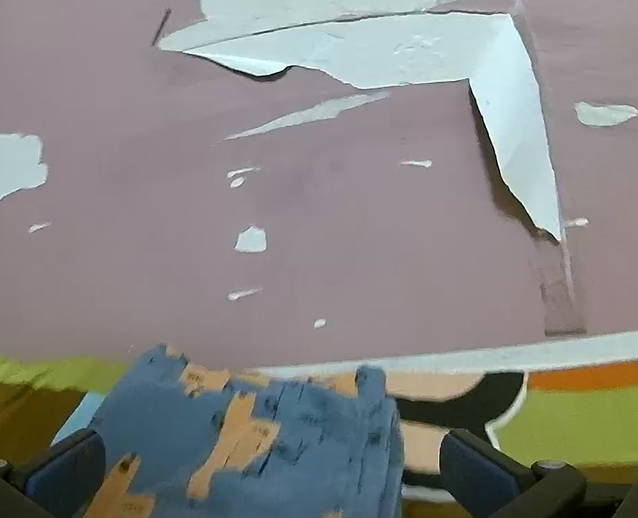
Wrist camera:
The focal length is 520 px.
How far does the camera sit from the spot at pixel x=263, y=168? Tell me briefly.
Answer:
Close to 17.0 inches.
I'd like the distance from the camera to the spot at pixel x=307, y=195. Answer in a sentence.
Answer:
It's about 17.2 inches away.
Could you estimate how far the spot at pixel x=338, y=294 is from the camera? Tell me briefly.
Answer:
18.2 inches.
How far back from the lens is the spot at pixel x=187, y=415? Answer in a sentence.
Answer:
The camera is 12.9 inches from the spot at pixel x=187, y=415.
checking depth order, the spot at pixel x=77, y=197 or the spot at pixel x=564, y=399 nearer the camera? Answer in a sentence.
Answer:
The spot at pixel x=564, y=399 is closer to the camera.
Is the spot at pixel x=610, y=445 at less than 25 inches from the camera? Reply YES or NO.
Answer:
YES.
